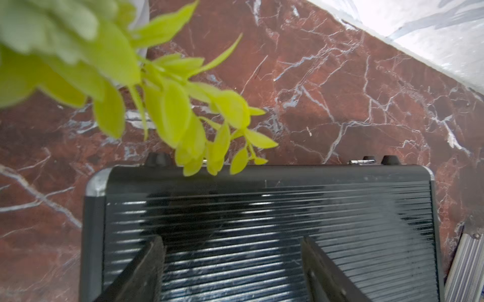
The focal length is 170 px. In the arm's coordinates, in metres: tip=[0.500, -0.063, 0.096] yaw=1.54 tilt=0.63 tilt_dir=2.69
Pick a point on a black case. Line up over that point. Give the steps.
Black case: at (231, 223)
Where the gripper would land: (233, 234)
Gap right in the image ≈ -0.001 m
Gap up in the image ≈ 0.006 m
Image right, in the arm's axes = (cos(yaw), sin(yaw)) = (cos(1.54), sin(1.54)) = (0.031, 1.000)
Image up, in the arm's axes = (-sin(yaw), cos(yaw)) = (-1.000, 0.031)
Move = gap right · image right + gap up · image up = -0.001 · (0.031, 1.000) + 0.006 · (-1.000, 0.031) = (-0.006, -0.001) m
Target = tip + move = (0.500, -0.063) + (-0.006, -0.001) = (0.494, -0.064) m
Distance to move = √((-0.006)² + (-0.001)²) = 0.006 m
Already lined up (within 0.02 m)? 0.006 < 0.02, so yes
